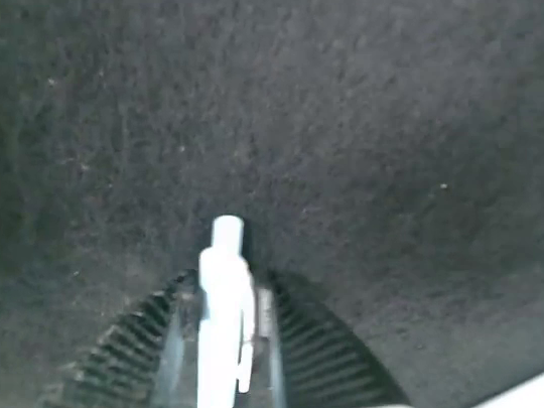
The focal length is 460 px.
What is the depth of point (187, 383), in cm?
14.1
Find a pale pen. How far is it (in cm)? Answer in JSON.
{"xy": [222, 370], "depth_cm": 13.2}
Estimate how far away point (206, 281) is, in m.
0.118
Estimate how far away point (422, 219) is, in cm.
11.3
